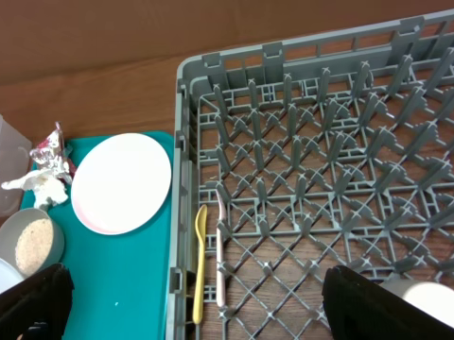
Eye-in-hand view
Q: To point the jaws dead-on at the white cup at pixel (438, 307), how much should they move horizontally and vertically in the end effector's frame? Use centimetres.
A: right 21.5 cm; down 15.4 cm
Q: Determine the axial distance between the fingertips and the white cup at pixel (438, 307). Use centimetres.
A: 12.5 cm
